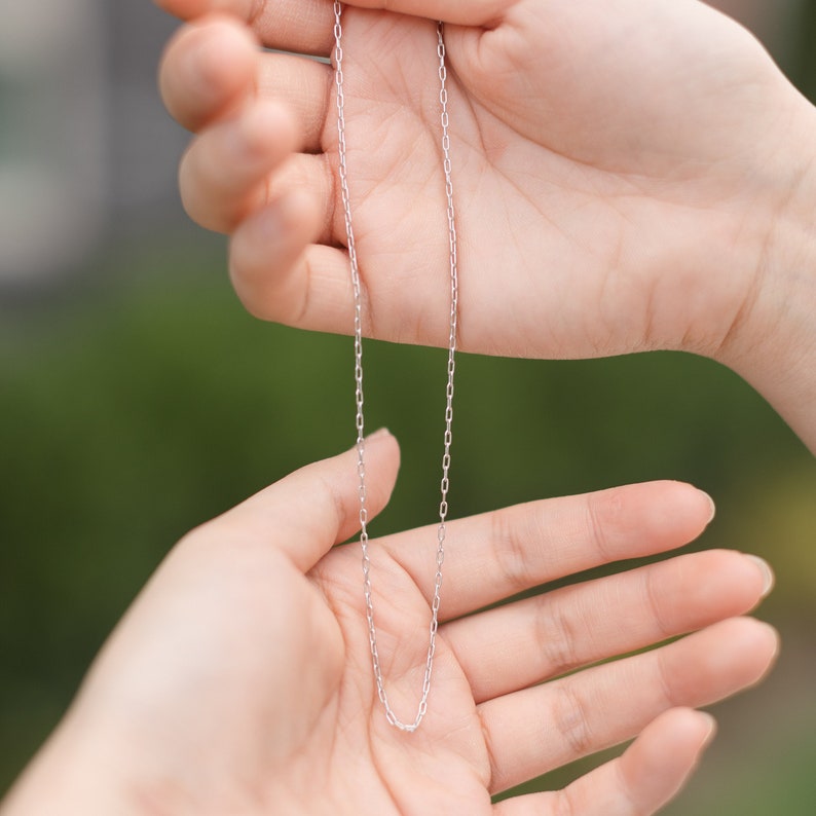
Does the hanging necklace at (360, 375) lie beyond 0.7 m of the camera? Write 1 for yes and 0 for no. 0
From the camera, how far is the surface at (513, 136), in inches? The depth is 13.6 in.
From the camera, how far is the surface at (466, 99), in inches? About 13.6 in.
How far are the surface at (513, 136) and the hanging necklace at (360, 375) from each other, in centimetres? About 6.8 cm.
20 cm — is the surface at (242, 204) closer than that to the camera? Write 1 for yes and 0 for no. 0
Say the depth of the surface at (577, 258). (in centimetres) The surface at (577, 258) sits about 34.4 cm away.
